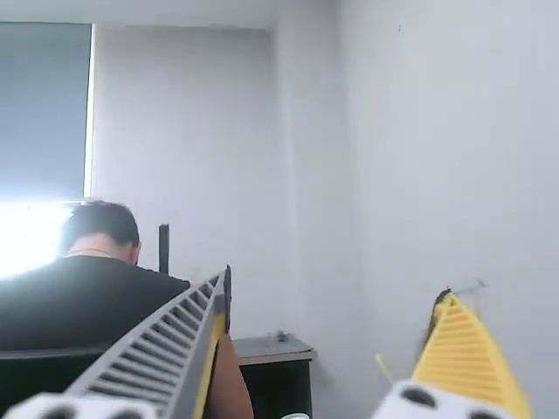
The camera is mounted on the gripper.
- What depth does the camera see point (48, 164) at?
- 1.82 metres
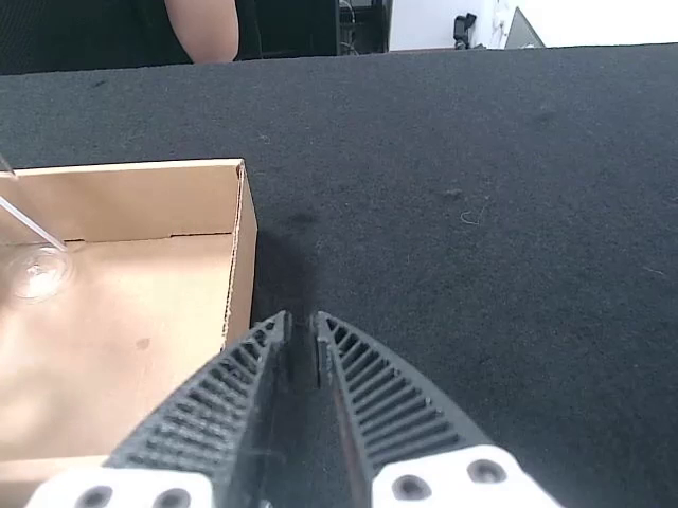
- What depth does the camera see point (82, 260) at?
- 0.26 metres
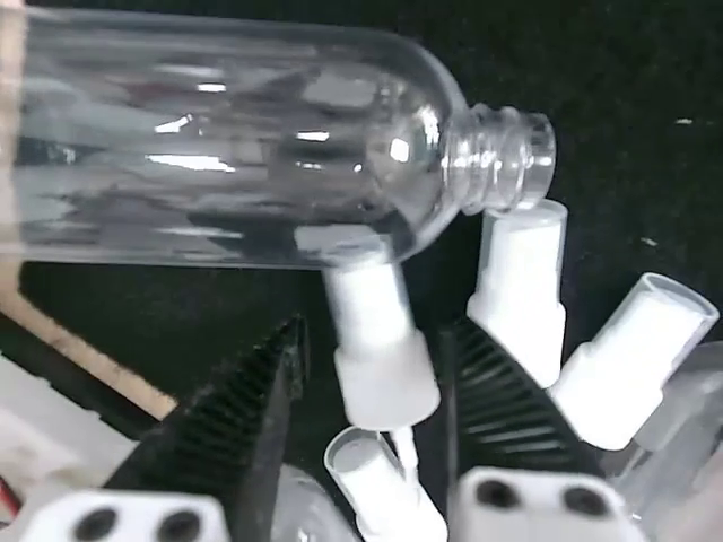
- What depth does the camera see point (95, 344) at?
- 0.13 metres
